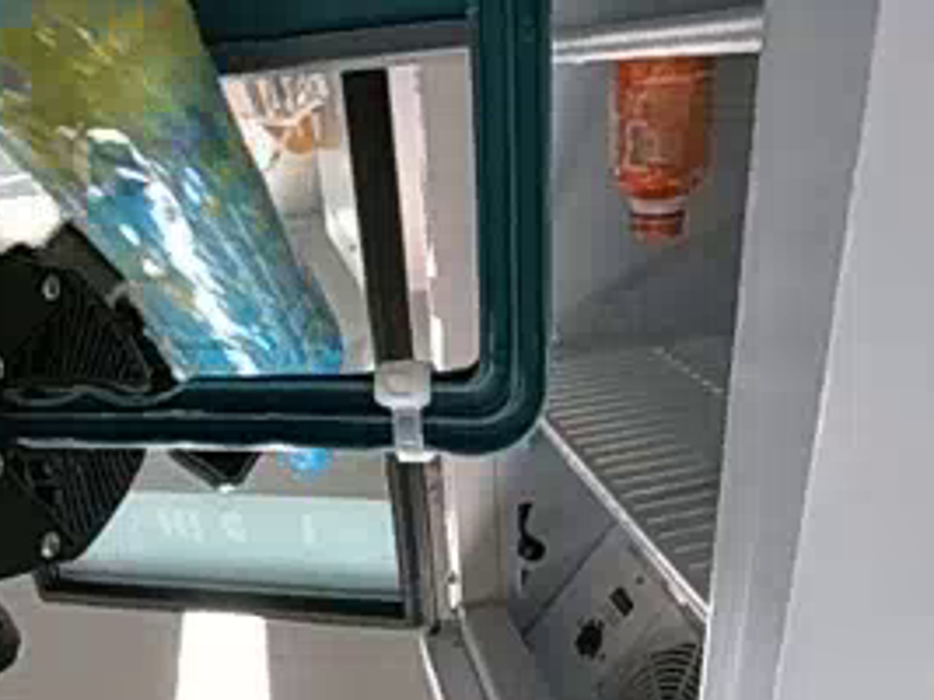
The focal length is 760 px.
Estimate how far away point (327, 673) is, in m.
1.93
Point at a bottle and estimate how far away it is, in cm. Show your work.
Pixel: (662, 85)
Edge pixels: (613, 148), (708, 148)
Apparent size = 708 − 613 = 95 px
Real size ≈ 6.1 cm
Distance = focal length × real size ÷ apparent size = 760 × 6.1 ÷ 95 = 48.8 cm
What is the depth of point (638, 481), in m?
0.52
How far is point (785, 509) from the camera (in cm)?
23.4
